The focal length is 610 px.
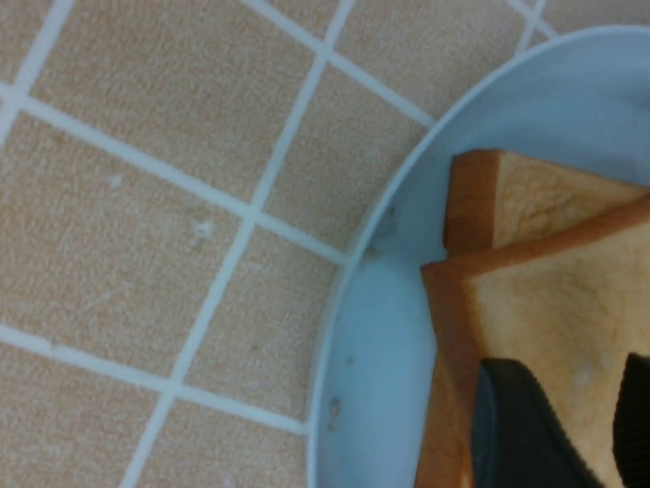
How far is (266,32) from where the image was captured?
13.1 cm

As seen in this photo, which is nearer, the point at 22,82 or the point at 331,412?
the point at 22,82

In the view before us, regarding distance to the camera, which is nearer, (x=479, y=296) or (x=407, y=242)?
(x=479, y=296)

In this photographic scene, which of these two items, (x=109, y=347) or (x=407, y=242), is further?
(x=407, y=242)

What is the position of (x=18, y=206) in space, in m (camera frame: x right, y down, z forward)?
(-0.055, -0.007, 0.112)

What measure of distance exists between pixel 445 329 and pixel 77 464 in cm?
8.1

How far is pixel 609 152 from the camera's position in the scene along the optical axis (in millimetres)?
175

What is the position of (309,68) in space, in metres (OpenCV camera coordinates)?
(-0.003, -0.039, 0.136)

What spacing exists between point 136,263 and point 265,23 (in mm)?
57

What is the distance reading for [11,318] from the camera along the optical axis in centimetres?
11.3

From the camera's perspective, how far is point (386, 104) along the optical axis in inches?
5.73

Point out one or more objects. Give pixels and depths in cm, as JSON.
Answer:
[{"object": "top toast slice", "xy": [646, 285], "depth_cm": 14.1}]

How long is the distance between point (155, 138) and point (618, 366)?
0.113 metres

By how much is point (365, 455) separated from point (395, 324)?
32 mm

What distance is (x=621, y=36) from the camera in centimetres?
14.9

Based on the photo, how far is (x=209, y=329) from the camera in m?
0.130

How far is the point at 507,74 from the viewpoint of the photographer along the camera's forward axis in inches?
5.30

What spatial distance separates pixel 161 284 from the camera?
125 millimetres
